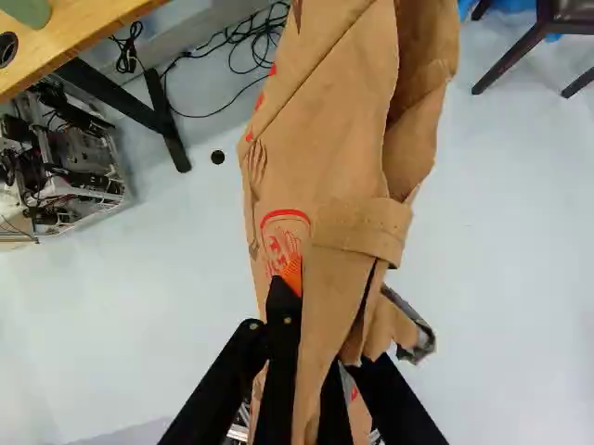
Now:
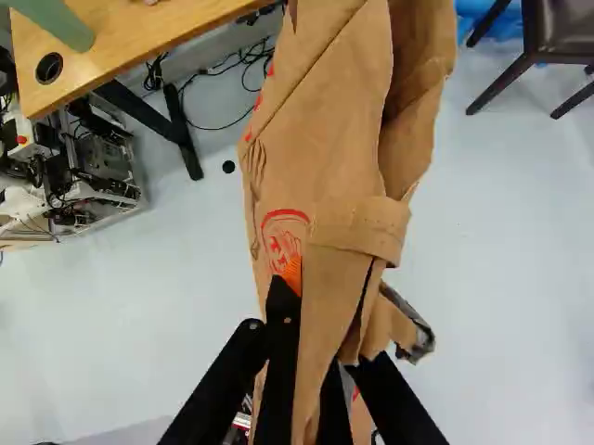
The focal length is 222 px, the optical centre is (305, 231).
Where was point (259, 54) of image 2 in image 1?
[246, 32]
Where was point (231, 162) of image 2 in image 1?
[220, 152]
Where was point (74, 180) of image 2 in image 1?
[48, 176]
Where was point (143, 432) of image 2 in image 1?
[141, 434]
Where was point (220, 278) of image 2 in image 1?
[213, 276]
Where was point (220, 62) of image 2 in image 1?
[204, 43]
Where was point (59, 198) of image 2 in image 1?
[34, 197]
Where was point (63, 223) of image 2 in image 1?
[45, 223]
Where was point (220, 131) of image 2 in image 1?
[207, 118]
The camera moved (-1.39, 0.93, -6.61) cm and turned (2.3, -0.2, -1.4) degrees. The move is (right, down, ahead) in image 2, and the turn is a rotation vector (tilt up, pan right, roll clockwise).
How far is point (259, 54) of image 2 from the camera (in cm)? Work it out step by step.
Match in image 1: (246, 32)
Lens distortion: small
Without the rotation = (246, 32) rotated by (-2.3, 0.2, 1.4) degrees = (253, 46)
Disparity in y = 46 - 54 = -8 px, too small to triangulate
Depth ≈ 125.0 cm
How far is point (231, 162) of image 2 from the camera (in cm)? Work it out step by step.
Match in image 1: (220, 152)
Lens distortion: small
Without the rotation = (220, 152) rotated by (-2.3, 0.2, 1.4) degrees = (224, 160)
Disparity in x = 224 - 231 = -7 px, too small to triangulate
Depth ≈ 122.0 cm
